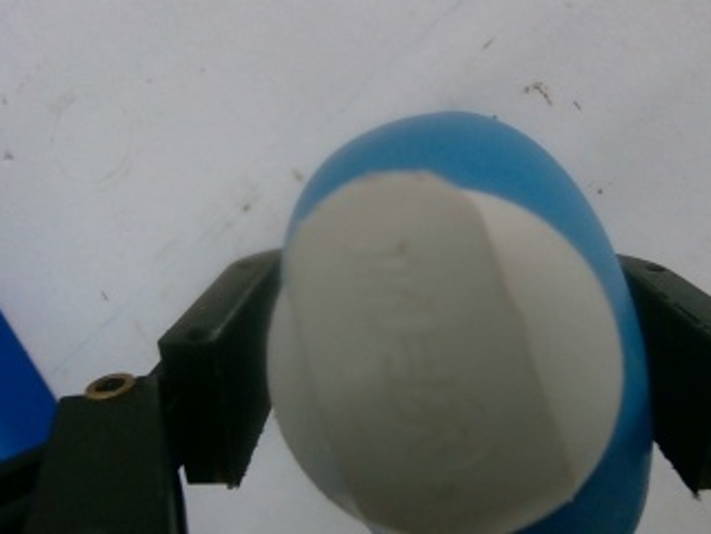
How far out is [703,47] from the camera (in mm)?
202

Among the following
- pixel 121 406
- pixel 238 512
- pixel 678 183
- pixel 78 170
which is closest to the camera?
pixel 121 406

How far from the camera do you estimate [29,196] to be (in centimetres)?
28.6

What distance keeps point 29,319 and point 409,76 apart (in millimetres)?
246

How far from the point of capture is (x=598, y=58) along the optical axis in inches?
8.39

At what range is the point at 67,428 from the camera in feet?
0.203

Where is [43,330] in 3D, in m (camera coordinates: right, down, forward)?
(-0.172, 0.035, 0.282)

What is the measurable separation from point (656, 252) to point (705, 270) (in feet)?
0.071

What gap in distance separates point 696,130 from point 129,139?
28.3cm

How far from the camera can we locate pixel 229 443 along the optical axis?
0.248 feet

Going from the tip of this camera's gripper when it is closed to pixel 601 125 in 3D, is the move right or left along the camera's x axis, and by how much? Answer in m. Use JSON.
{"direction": "right", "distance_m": 0.094}

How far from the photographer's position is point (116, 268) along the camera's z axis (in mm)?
272

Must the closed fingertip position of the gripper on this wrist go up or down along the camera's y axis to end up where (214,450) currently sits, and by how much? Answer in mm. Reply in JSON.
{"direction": "down", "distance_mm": 20}

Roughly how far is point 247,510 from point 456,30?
0.855 ft

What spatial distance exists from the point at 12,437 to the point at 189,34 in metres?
0.220

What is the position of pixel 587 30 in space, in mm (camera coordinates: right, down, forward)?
(108, -110, 215)

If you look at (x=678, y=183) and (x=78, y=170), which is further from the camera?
(x=78, y=170)

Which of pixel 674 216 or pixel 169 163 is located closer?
pixel 674 216

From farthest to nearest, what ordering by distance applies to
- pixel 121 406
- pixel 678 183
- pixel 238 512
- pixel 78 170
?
pixel 78 170 > pixel 238 512 > pixel 678 183 > pixel 121 406

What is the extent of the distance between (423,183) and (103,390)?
0.059 m

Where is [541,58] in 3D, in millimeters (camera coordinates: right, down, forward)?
(88, -98, 220)

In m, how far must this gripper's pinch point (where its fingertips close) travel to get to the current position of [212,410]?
0.058

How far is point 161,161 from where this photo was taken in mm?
267

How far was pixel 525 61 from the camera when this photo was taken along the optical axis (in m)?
0.221

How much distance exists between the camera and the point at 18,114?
0.289m

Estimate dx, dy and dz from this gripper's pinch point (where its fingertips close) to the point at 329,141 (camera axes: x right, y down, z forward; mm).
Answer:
(-31, -71, 132)

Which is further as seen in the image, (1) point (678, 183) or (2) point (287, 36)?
(2) point (287, 36)
